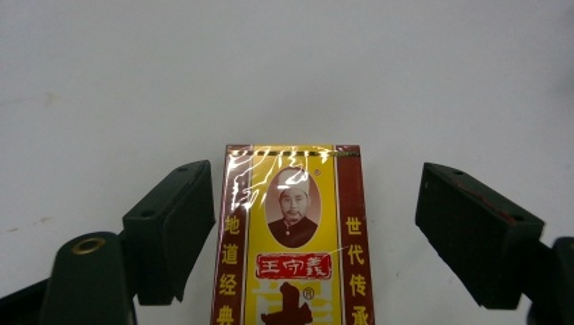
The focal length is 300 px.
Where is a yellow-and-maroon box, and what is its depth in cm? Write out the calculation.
Position in the image: (294, 270)
Edge pixels: (219, 234), (366, 234)
Apparent size = 366 − 219 = 147 px
Physical size ≈ 5.7 cm
Depth = focal length × physical size ÷ apparent size = 300 × 5.7 ÷ 147 = 11.6 cm
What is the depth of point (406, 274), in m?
0.13
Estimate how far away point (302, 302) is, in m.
0.10
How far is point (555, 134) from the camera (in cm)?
15.7
